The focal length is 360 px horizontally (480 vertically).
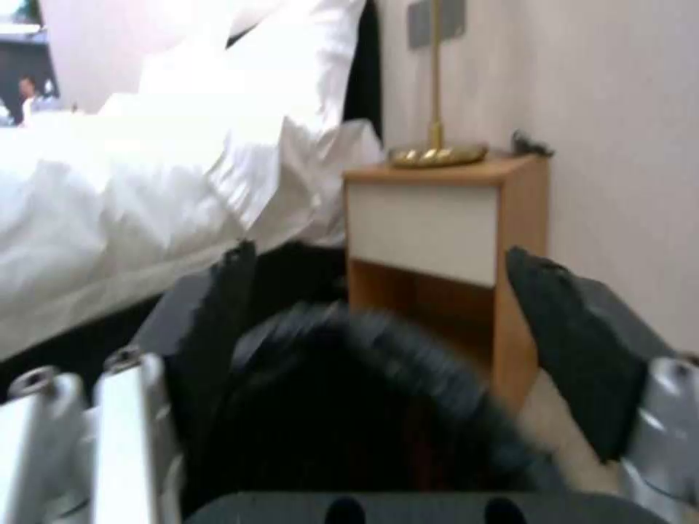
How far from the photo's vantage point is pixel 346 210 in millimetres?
912

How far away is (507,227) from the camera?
0.689 m

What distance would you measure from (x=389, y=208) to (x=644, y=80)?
57.6 cm

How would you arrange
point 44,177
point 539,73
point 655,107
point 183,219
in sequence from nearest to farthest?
1. point 44,177
2. point 183,219
3. point 655,107
4. point 539,73

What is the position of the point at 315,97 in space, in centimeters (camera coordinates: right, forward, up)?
(-9.8, 99.8, 35.1)

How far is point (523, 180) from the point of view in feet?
2.421

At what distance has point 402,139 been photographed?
118.3 cm

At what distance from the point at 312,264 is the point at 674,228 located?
0.857 m

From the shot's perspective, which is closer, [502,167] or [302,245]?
[502,167]

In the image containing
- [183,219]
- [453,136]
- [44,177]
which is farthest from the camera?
[453,136]

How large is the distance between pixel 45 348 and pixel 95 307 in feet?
0.246

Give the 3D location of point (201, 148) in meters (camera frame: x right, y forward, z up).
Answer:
(-0.278, 0.662, 0.161)

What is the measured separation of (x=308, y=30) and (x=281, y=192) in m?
0.543

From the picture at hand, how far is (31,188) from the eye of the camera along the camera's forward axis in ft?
1.653

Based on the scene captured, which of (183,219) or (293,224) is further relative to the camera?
(293,224)

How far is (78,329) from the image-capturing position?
1.856 feet

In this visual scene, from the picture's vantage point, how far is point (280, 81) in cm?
104.5

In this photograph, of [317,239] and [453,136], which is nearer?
[317,239]

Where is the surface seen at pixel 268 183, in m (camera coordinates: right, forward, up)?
(-0.156, 0.677, 0.115)

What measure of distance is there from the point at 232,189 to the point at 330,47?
1.830ft

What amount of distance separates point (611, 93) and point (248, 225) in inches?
32.47

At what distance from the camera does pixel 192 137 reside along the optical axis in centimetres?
67.6

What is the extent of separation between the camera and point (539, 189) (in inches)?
32.79
